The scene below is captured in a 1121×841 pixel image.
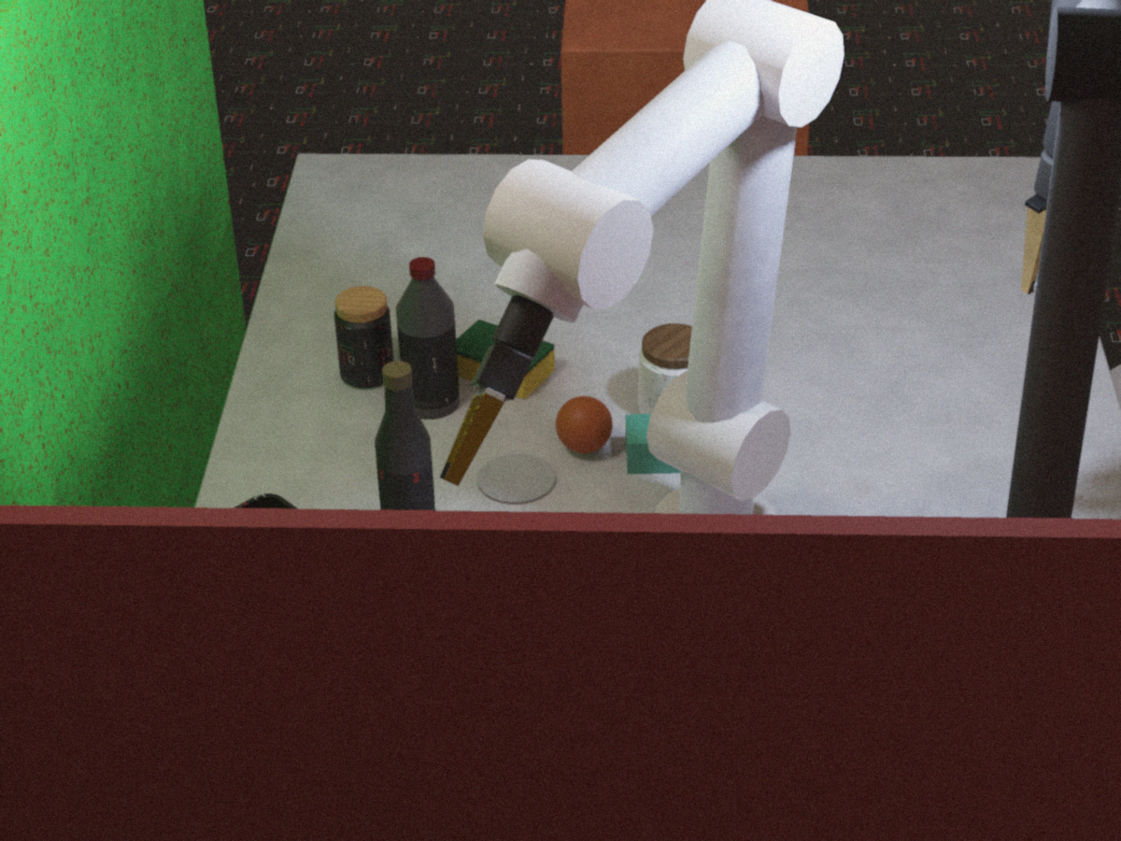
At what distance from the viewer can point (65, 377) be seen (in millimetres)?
2230

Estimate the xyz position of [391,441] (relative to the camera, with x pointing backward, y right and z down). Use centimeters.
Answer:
(-219.1, -17.8, 2.2)

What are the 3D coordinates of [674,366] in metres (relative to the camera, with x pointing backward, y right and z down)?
(-2.401, 0.131, -0.062)

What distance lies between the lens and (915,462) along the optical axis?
2.396 meters

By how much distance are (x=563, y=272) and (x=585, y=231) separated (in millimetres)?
43

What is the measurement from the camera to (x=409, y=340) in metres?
2.418

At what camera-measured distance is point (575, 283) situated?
181.0 cm

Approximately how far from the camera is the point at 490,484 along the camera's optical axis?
2371mm

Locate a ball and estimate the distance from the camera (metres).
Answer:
(584,424), 2.377 metres

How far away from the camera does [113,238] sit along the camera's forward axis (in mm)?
2419

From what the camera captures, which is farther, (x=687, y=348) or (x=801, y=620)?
(x=687, y=348)

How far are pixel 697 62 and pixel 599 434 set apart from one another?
57.2 cm

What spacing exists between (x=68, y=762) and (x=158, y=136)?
125.1cm

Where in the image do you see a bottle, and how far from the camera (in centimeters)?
(403, 447), 219.1 centimeters

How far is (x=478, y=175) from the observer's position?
2947 mm

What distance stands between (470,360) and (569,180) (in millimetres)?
705

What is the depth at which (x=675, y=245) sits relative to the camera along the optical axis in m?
2.786

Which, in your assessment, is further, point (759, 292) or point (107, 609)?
point (759, 292)

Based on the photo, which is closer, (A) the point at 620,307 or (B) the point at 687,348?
(B) the point at 687,348
